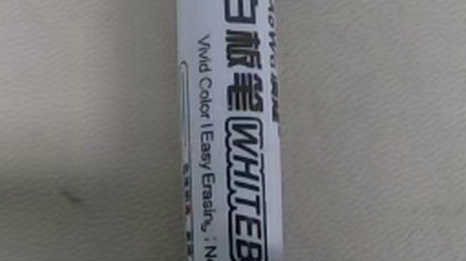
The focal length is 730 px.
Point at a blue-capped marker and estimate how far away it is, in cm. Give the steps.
Position in the image: (225, 64)
Endpoints: (184, 230), (281, 226)
Size in pixels = sqrt((281 - 184)^2 + (230 - 226)^2) = 97 px
Physical size ≈ 1.2 cm
Depth = focal length * physical size / size in pixels = 730 * 1.2 / 97 = 9.0 cm
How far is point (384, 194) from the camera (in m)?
0.11
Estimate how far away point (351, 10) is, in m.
0.11
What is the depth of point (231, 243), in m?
0.09
